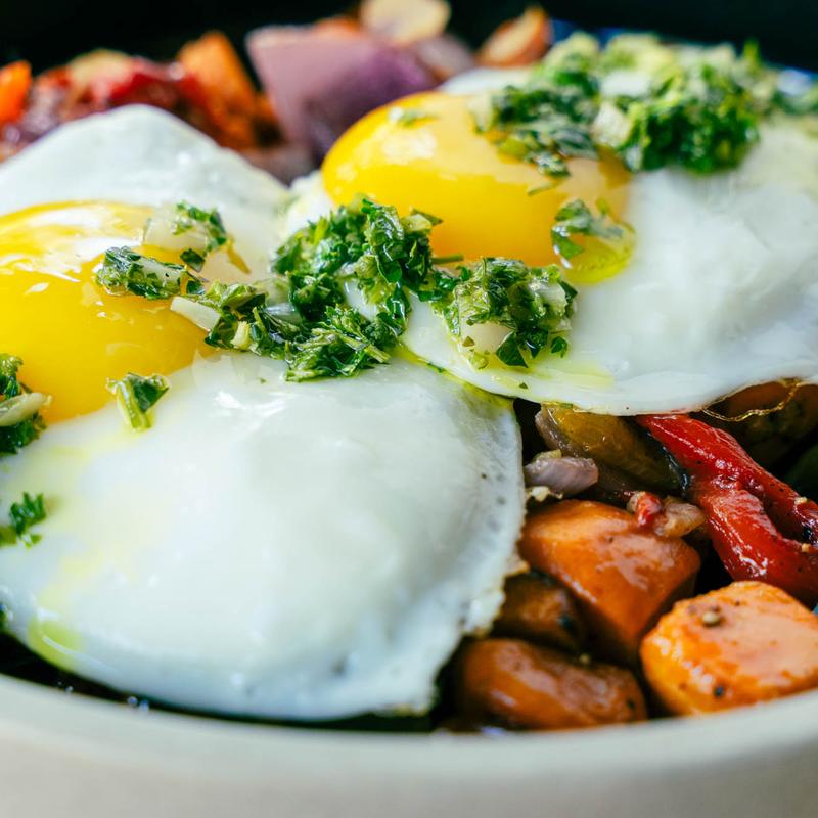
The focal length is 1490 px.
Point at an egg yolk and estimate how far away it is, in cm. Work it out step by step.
Position in the image: (463, 180)
Endpoints: (334, 145), (619, 217)
Apparent size = √((619 - 334)² + (217 - 145)²) = 294 px
True size ≈ 4.3 cm
Depth = focal length × true size / apparent size = 1490 × 4.3 / 294 = 21.8 cm
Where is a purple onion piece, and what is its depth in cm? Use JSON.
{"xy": [561, 473], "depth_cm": 18.9}
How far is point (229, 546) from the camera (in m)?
0.169
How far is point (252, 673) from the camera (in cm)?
16.5
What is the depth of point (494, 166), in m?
0.217
